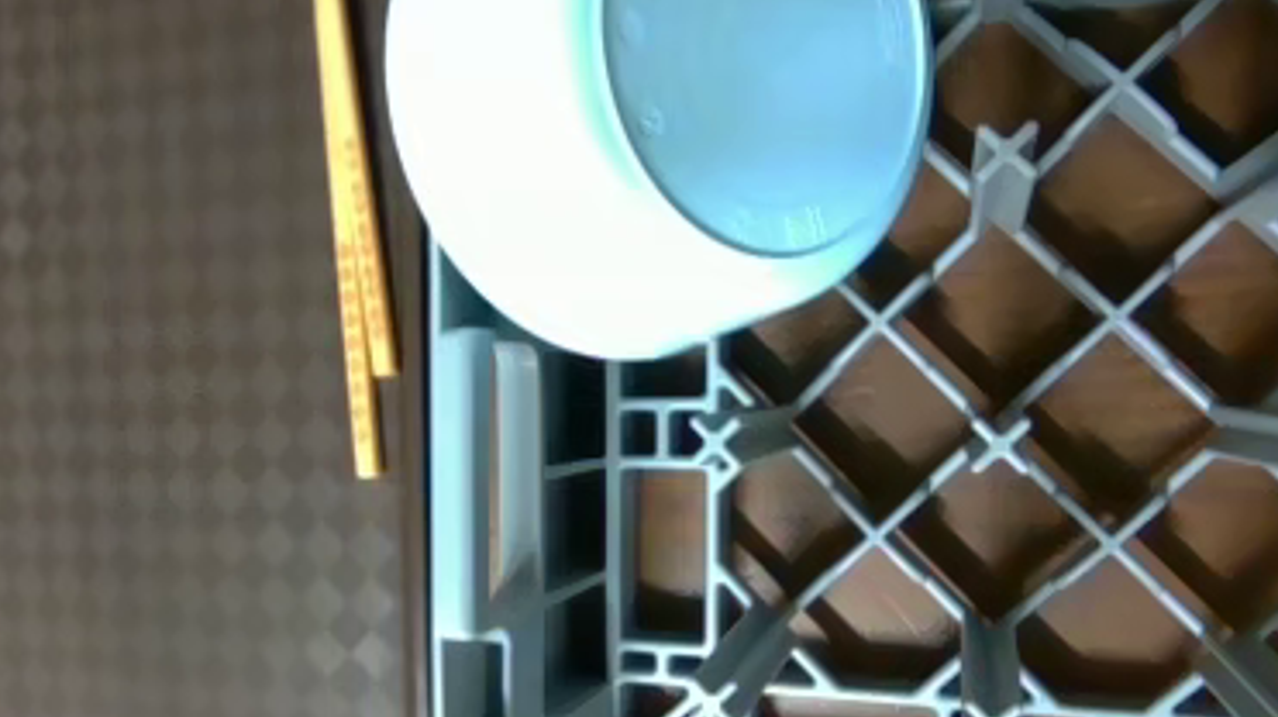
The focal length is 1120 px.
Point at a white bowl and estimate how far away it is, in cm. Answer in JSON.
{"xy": [656, 46], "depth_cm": 19.3}
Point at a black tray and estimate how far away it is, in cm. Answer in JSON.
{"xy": [87, 594], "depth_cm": 39.7}
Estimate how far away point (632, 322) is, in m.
0.225
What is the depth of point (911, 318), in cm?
29.2
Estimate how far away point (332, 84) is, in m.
0.341
